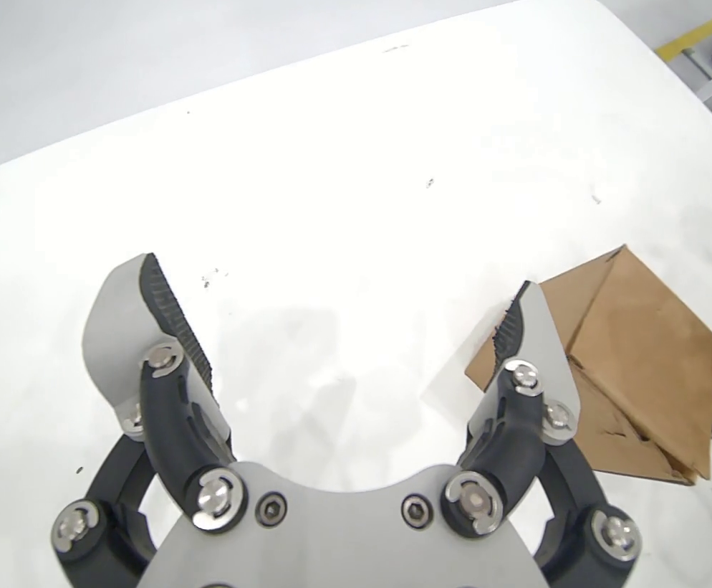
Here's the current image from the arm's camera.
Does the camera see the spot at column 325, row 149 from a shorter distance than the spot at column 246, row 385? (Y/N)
N.
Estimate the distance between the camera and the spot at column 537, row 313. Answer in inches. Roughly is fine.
Close to 4 inches.
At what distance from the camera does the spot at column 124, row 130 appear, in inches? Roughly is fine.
I'd estimate 8 inches.
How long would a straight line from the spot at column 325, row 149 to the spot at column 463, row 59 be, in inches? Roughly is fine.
Somewhere around 7 inches.
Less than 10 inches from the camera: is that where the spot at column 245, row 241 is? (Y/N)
Y.
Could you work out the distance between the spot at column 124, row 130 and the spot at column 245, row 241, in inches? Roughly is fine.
Approximately 5 inches.
